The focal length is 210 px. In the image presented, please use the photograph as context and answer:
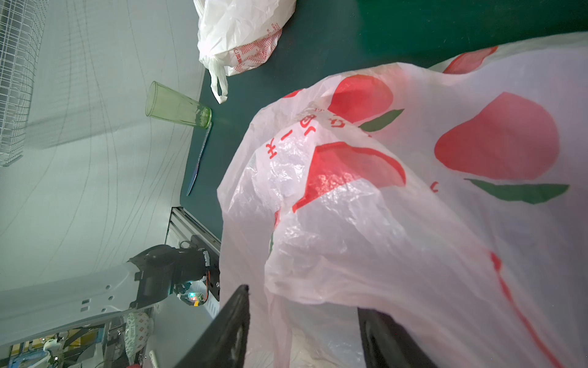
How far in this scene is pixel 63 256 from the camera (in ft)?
1.79

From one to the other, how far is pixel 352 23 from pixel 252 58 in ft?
0.65

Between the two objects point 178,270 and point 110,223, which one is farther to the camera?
point 110,223

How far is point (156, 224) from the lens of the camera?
679 mm

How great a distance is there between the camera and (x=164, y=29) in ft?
1.94

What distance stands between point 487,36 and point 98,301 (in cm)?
58.0

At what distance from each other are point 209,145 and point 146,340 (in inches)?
25.54

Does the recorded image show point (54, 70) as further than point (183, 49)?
No

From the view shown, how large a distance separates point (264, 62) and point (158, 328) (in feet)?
2.58

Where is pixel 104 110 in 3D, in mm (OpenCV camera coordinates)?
(-503, -172, 537)

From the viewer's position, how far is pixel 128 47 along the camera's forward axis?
0.55m

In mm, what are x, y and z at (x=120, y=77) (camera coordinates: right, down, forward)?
(-470, -256, 548)

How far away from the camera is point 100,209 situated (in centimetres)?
57.4

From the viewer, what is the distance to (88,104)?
517mm

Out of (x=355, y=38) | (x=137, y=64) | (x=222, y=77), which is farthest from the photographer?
(x=137, y=64)

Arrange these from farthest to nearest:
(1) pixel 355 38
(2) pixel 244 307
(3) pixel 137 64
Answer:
(3) pixel 137 64, (1) pixel 355 38, (2) pixel 244 307

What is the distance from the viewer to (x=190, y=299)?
0.48 meters

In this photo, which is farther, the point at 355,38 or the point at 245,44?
the point at 245,44

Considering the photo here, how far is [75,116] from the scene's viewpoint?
50.4 cm

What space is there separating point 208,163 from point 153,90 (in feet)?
0.66

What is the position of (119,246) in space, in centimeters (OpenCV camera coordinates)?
(-54.1, 18.6, 62.7)

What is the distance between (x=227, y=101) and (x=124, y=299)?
0.43 meters

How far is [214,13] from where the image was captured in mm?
352
